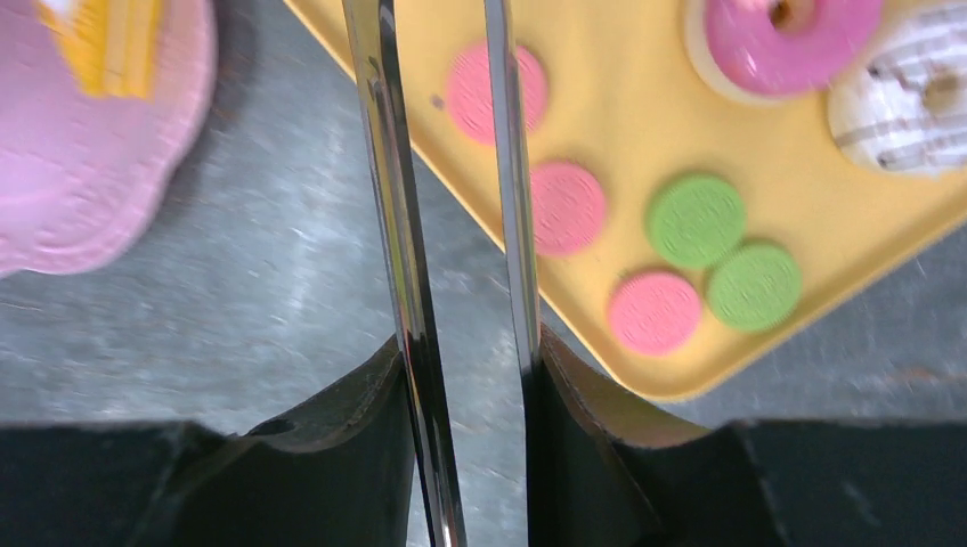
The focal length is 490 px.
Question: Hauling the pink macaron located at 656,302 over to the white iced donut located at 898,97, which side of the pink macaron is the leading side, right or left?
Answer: Right.

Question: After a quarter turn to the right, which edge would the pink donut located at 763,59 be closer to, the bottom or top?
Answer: Bottom.

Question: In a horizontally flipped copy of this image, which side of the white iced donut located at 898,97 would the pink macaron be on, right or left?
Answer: Right.

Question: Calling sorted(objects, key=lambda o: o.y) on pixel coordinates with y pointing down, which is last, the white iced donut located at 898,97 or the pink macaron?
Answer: The pink macaron.

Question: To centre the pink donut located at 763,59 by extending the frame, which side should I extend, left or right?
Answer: Right.

